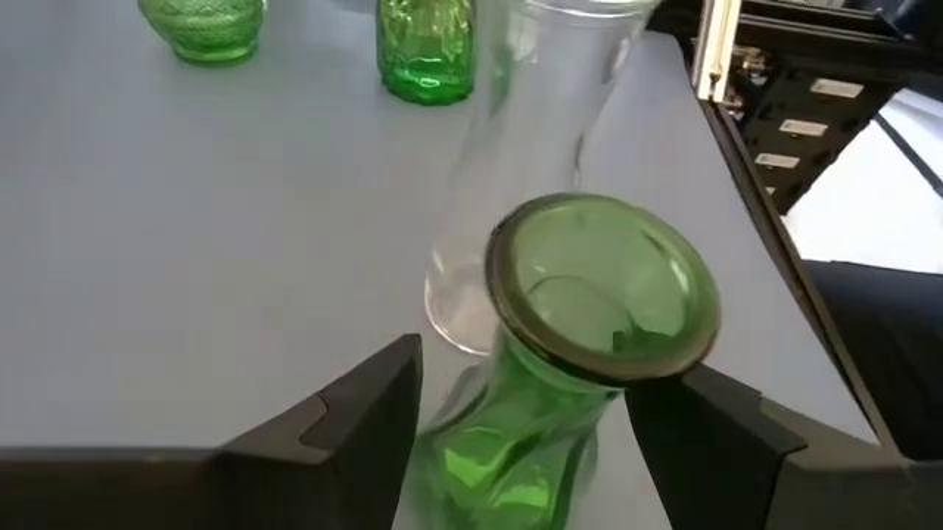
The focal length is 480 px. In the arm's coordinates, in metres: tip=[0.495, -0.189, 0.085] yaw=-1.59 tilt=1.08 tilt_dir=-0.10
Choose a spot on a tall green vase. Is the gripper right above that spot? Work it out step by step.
Tall green vase: pixel (568, 367)
Going straight down, the gripper lands at: (519, 353)
Offset right in the image ≈ 0.000 m
Offset up in the image ≈ -0.021 m
Image right, in the arm's axes = (cos(yaw), sin(yaw)) = (cos(-1.59), sin(-1.59)) = (-0.019, -1.000)
Image up, in the arm's axes = (-sin(yaw), cos(yaw)) = (1.000, -0.019)
Move = offset right × image right + offset up × image up = 0.000 × (-0.019, -1.000) + (-0.021) × (1.000, -0.019) = (-0.021, 0.000) m
Goal = tip + move = (0.495, -0.189) + (-0.021, 0.000) = (0.474, -0.189) m
Length of the move = √((-0.021)² + 0.000²) = 0.021 m
Lined up (within 0.02 m)? 0.021 ≥ 0.02, so no
